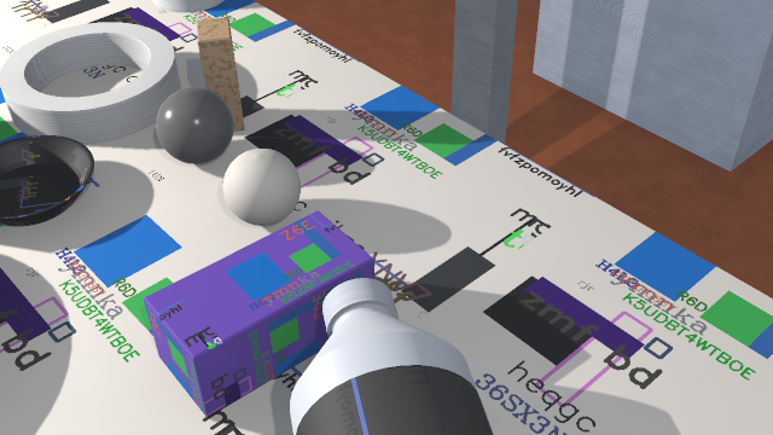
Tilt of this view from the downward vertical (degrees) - 49°
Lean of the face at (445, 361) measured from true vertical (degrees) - 52°
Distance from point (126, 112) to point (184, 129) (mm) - 62mm
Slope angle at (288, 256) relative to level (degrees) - 0°
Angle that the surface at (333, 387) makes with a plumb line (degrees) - 56°
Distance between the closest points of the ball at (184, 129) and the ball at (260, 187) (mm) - 28mm
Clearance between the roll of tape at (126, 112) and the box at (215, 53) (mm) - 26mm
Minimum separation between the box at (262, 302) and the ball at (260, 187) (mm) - 32mm
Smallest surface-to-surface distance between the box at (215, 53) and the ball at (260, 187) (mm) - 62mm
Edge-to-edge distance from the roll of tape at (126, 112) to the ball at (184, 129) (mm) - 26mm
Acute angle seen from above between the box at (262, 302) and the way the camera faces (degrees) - 52°
